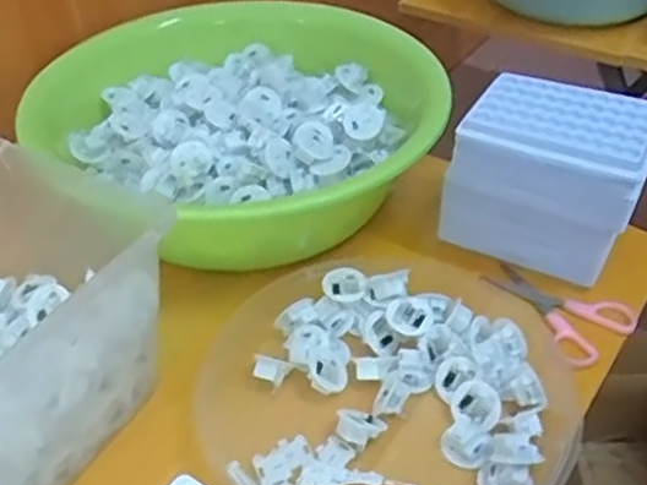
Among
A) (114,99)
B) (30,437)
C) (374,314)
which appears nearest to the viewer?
(30,437)

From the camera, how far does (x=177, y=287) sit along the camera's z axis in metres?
0.581

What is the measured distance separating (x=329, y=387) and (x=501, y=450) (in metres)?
0.118

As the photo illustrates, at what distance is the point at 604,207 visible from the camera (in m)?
0.511

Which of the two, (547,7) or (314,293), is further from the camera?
(547,7)

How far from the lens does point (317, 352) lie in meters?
0.506

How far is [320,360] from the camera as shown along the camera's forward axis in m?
0.502

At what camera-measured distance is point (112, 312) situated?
451 mm

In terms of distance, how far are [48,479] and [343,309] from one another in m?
0.222

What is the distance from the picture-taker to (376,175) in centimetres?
53.4

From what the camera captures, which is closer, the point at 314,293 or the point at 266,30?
the point at 314,293

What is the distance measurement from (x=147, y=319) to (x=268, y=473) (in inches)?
4.78

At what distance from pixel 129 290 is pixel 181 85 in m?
0.275

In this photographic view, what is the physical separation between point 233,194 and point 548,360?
25.8 centimetres

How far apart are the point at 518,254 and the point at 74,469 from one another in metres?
0.361

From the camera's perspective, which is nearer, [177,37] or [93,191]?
[93,191]

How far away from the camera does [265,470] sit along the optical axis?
45.6cm

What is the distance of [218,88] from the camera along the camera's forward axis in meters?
0.647

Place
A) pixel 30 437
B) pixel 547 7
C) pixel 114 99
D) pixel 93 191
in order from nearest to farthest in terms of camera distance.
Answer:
1. pixel 30 437
2. pixel 93 191
3. pixel 114 99
4. pixel 547 7

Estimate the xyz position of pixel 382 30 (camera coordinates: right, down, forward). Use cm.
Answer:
(5.4, -19.3, 68.0)

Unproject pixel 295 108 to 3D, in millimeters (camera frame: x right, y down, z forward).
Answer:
(-24, -117, 653)

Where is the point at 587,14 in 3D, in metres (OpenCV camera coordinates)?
(0.330, -0.285, 0.939)

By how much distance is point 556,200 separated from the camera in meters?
0.524
